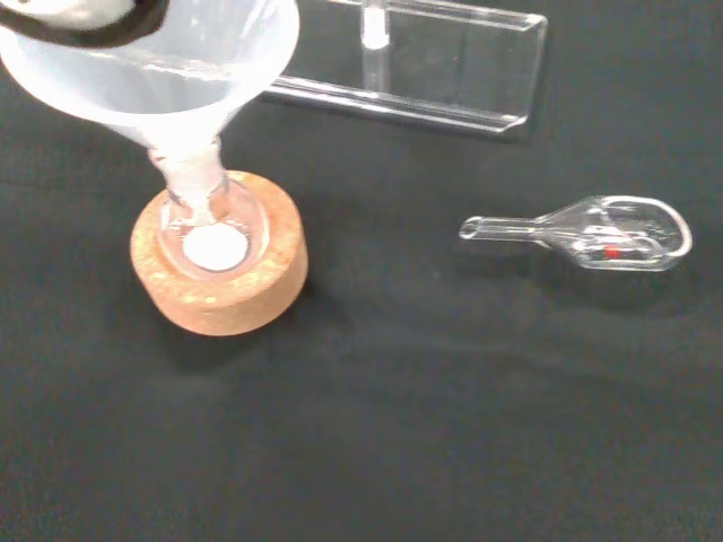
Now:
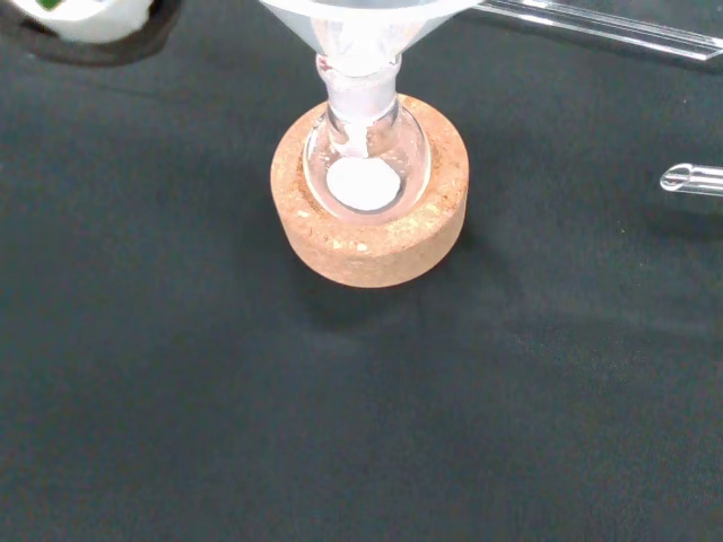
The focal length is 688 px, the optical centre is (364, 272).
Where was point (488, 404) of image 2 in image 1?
[326, 425]
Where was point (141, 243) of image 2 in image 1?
[21, 313]
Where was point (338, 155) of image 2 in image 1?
[187, 225]
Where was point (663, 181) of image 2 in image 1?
[461, 231]
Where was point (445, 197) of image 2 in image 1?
[280, 253]
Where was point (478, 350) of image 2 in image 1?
[318, 380]
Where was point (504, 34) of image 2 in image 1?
[339, 119]
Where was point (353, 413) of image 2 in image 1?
[210, 444]
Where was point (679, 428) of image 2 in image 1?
[479, 429]
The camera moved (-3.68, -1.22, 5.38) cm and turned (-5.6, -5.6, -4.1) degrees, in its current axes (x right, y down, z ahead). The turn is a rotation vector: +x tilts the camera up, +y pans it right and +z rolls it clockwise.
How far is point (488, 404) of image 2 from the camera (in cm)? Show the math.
Match in image 1: (326, 425)
Lens distortion: small
With the camera's turn undone = (326, 425) rotated by (5.6, 5.6, 4.1) degrees = (385, 355)
Parallax in x = 385 - 488 = -103 px
Pixels from centre = 385 - 364 = 21 px
Depth = (focal length * move right - pixels from centre * move ahead) / parallax = (688 * (-3.68) - 21 * 5.38) / (-103) = (-2531.84 - 112.98) / (-103) = -2644.82 / (-103) = 25.7 cm
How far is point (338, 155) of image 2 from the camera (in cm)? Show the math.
Match in image 1: (187, 225)
Lens distortion: small
With the camera's turn undone = (187, 225) rotated by (5.6, 5.6, 4.1) degrees = (262, 148)
Parallax in x = 262 - 338 = -76 px
Pixels from centre = 262 - 364 = -102 px
Depth = (focal length * move right - pixels from centre * move ahead) / parallax = (688 * (-3.68) - (-102) * 5.38) / (-76) = (-2531.84 - (-548.76)) / (-76) = -1983.08 / (-76) = 26.1 cm
